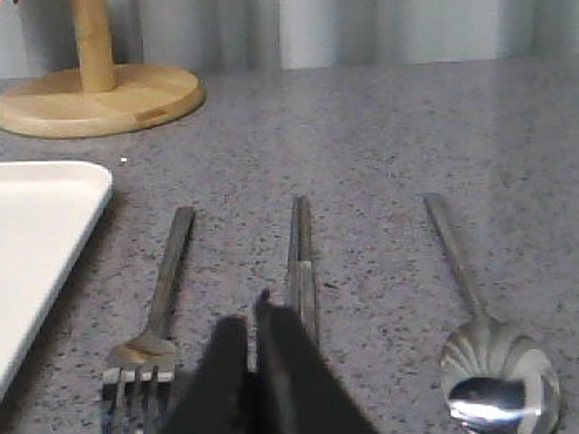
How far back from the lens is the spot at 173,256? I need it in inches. 14.4 in
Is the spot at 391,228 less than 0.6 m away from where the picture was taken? Yes
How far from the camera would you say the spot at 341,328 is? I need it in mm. 318 mm
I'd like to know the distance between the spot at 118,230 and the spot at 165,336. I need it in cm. 10.0 cm
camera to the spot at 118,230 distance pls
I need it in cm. 40.0 cm
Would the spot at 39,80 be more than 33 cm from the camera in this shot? Yes
